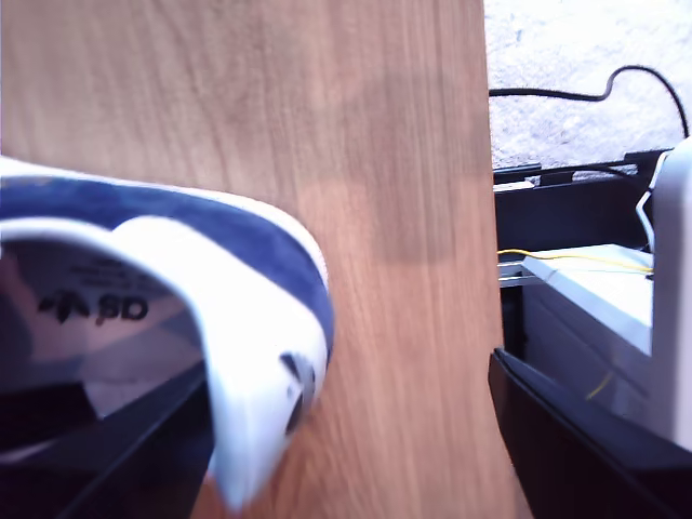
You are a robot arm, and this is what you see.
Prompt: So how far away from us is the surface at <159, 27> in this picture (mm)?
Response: Maybe 182 millimeters.

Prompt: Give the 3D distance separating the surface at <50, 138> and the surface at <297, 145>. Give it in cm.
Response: About 9.6 centimeters apart.

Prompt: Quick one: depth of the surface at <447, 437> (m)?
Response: It's roughly 0.222 meters from the lens.

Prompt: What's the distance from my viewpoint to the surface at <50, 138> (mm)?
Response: I'd say 191 millimeters.

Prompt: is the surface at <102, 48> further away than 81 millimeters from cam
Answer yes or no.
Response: yes

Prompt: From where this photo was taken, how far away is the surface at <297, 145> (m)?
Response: The depth is 0.192 meters.

